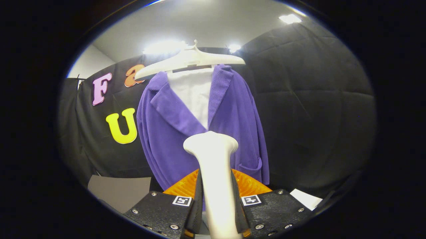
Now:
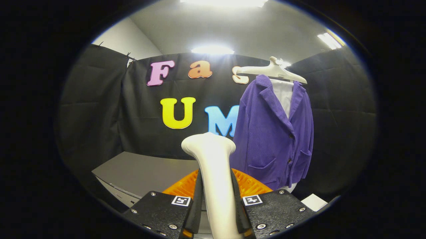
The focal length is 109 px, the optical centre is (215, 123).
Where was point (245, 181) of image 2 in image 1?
on the gripper
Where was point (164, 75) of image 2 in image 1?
[104, 91]
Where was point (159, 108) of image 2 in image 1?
[106, 126]
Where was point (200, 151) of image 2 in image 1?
moved
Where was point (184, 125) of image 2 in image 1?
[132, 139]
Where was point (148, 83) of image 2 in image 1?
[93, 103]
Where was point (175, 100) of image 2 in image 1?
[117, 115]
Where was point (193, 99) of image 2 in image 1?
[133, 110]
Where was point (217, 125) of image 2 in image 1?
hidden
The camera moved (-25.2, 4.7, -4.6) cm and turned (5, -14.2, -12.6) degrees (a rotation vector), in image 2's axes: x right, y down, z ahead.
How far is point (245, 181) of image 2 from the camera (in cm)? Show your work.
Same point in image 1: it moves with the camera, so can't triangulate
Depth ≈ 9.9 cm
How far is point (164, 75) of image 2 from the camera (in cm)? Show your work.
Same point in image 1: (104, 91)
Lens distortion: too large to triangulate
Depth ≈ 79.3 cm
